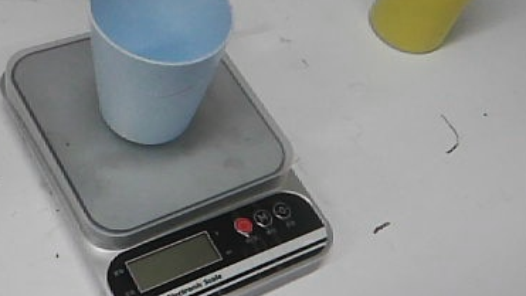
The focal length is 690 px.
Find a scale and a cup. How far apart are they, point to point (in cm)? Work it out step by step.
Scale: at (199, 221), depth ~ 41.9 cm
Cup: at (160, 19), depth ~ 40.3 cm
Difference in the image plane ~ 11.9 cm
Depth difference = 41.9 - 40.3 = 1.6 cm
Straight-line distance = sqrt(difference in the image plane**2 + depth difference**2) = sqrt(11.9**2 + 1.6**2) = 12.0 cm
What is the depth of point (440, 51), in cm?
56.4
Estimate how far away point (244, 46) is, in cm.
52.9
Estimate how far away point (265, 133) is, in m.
0.44
